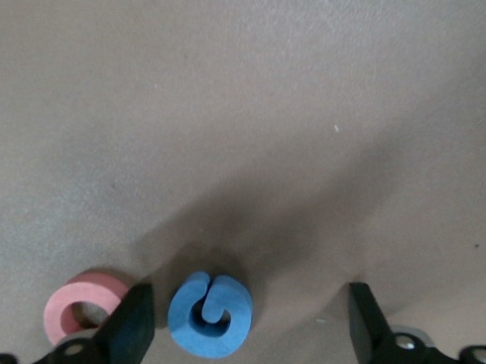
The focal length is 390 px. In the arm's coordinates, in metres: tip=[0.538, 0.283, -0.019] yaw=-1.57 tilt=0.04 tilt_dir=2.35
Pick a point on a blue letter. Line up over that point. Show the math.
Blue letter: pixel (209, 314)
Where the gripper would land: (250, 295)
Gap right in the picture ≈ -0.014 m
Gap up in the picture ≈ 0.003 m
Picture right, in the arm's axes = (cos(yaw), sin(yaw)) = (cos(-1.57), sin(-1.57)) = (0.001, -1.000)
Picture up, in the arm's axes = (-sin(yaw), cos(yaw)) = (1.000, 0.001)
Move = gap right · picture right + gap up · picture up = -0.014 · (0.001, -1.000) + 0.003 · (1.000, 0.001) = (0.003, 0.014) m
Target = tip + move = (0.538, 0.283) + (0.003, 0.014) = (0.541, 0.297) m
Length of the move = √(0.003² + 0.014²) = 0.014 m
Lined up already (within 0.02 m)? 0.014 < 0.02, so yes
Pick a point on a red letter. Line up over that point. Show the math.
Red letter: pixel (85, 306)
Where the gripper would land: (250, 295)
Gap right in the picture ≈ -0.065 m
Gap up in the picture ≈ 0.002 m
Picture right, in the arm's axes = (cos(yaw), sin(yaw)) = (cos(-1.57), sin(-1.57)) = (0.001, -1.000)
Picture up, in the arm's axes = (-sin(yaw), cos(yaw)) = (1.000, 0.001)
Move = gap right · picture right + gap up · picture up = -0.065 · (0.001, -1.000) + 0.002 · (1.000, 0.001) = (0.002, 0.065) m
Target = tip + move = (0.538, 0.283) + (0.002, 0.065) = (0.540, 0.348) m
Length of the move = √(0.002² + 0.065²) = 0.065 m
Lined up already (within 0.02 m)? 0.065 ≥ 0.02, so no
